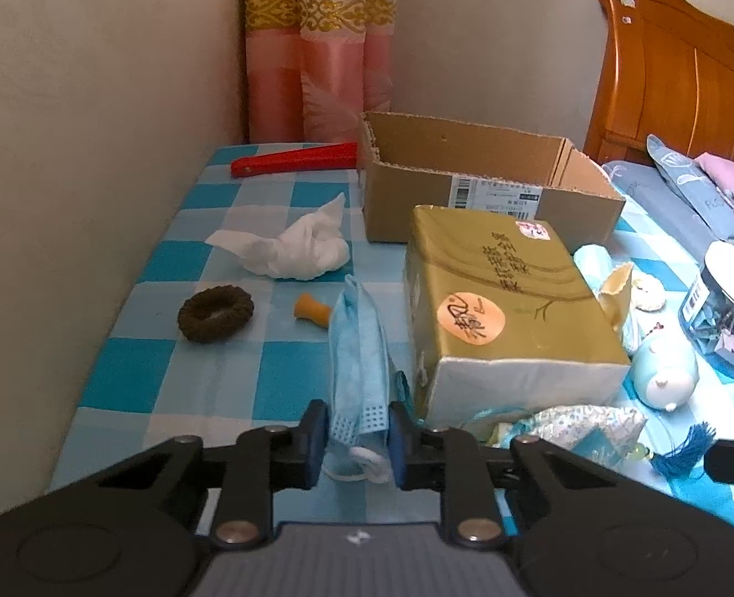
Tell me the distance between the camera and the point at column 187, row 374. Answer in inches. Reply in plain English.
The distance from the camera to the point at column 187, row 374 is 8.3 inches.

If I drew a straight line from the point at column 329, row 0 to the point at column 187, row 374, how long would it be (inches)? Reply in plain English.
The point at column 329, row 0 and the point at column 187, row 374 sit about 18.8 inches from each other.

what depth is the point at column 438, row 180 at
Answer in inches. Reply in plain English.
The image puts the point at column 438, row 180 at a depth of 11.2 inches.

